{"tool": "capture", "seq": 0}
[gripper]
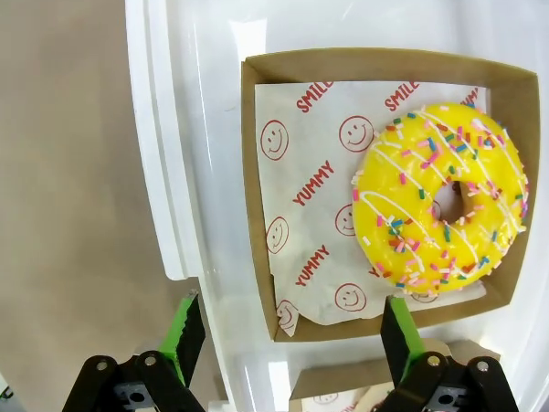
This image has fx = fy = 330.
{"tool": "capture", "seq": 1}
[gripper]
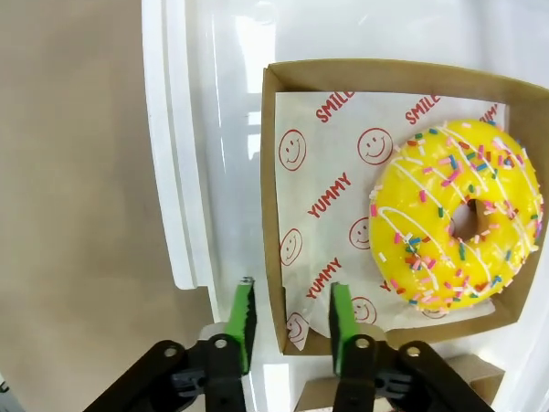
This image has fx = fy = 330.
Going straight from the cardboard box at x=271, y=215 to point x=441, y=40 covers 4.7 inches.
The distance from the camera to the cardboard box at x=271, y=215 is 5.5 inches.
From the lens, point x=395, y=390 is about 3.8 inches away.
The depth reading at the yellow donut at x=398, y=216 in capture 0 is 5.2 inches.
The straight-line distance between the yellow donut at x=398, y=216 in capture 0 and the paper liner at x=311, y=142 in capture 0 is 2.1 inches.
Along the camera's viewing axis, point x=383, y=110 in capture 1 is 5.7 inches out.
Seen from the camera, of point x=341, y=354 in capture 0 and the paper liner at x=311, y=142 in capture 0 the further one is point x=341, y=354 in capture 0.
